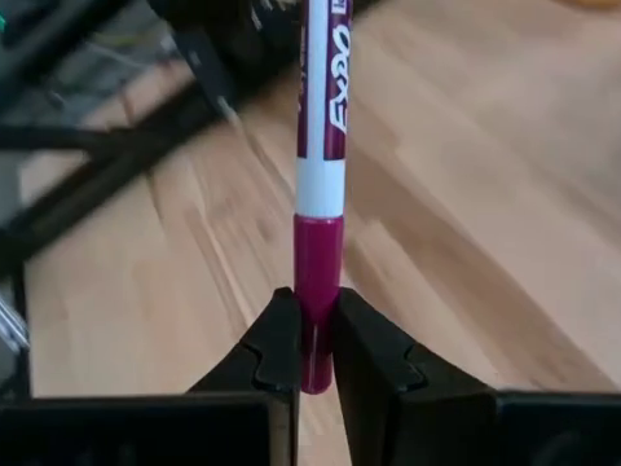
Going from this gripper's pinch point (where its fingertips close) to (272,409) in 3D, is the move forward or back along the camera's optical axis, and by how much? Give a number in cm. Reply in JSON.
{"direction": "back", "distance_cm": 7.1}

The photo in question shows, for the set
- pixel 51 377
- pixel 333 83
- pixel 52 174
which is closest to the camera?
pixel 333 83

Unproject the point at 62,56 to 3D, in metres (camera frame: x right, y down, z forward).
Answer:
(-0.415, -0.296, 0.667)

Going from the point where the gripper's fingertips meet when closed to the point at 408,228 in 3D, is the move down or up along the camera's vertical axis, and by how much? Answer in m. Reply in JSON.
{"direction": "up", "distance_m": 0.022}

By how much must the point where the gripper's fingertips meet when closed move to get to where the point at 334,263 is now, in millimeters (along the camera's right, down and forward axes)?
(3, -12, -14)

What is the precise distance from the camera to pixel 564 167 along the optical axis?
302 mm

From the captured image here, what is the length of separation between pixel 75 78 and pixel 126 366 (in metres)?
0.562

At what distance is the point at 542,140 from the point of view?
0.317 m

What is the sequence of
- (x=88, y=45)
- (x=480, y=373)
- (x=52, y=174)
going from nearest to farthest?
(x=480, y=373) → (x=52, y=174) → (x=88, y=45)

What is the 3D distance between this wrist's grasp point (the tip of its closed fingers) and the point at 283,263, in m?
0.241

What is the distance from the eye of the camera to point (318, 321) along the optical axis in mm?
97

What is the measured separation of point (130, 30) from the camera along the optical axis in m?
0.699

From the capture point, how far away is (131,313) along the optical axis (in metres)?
0.385

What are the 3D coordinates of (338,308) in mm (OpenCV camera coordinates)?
(6, 17, 93)

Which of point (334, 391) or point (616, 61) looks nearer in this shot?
point (334, 391)

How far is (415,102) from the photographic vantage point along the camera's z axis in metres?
0.376

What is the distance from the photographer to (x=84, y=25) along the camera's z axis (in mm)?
656

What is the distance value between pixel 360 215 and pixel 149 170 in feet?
0.871

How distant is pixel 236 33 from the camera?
0.418 metres

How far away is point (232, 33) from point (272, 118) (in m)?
0.093

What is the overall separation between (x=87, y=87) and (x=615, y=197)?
2.352 feet

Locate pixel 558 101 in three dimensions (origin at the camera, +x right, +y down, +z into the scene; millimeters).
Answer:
(185, -99, 327)

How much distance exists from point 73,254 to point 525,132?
0.462 m

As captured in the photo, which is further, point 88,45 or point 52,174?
point 88,45

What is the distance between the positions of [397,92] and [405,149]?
67 mm

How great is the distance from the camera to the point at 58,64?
0.671m

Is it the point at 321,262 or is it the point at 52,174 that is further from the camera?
the point at 52,174
